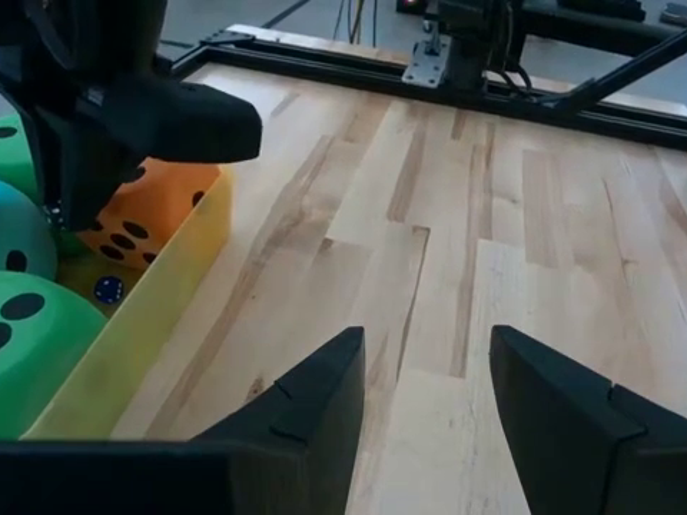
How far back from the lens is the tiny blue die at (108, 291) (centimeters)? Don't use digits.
thirty-four centimetres
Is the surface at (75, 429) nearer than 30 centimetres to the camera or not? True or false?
true
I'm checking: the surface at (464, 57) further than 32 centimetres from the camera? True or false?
true
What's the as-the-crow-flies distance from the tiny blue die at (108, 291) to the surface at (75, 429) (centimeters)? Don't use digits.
thirteen centimetres
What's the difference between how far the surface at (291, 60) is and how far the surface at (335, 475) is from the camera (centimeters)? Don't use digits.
fifty-nine centimetres
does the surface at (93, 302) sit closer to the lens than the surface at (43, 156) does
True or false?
false
